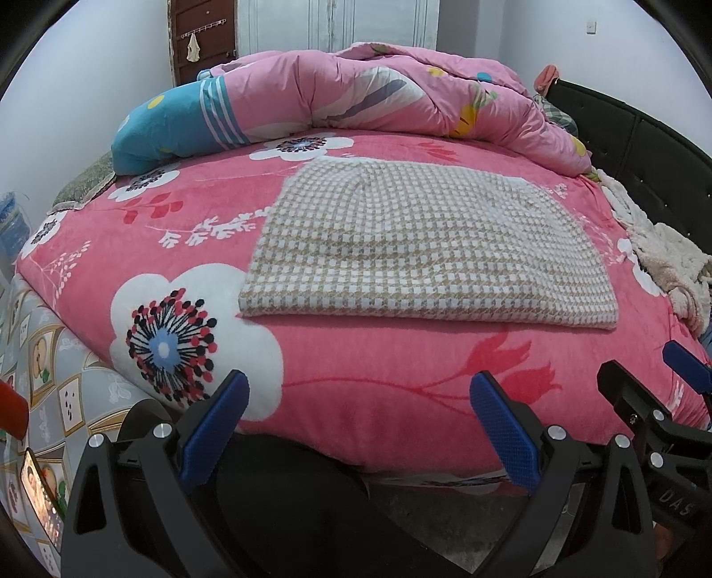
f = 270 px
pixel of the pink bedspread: column 378, row 378
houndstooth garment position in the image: column 427, row 249
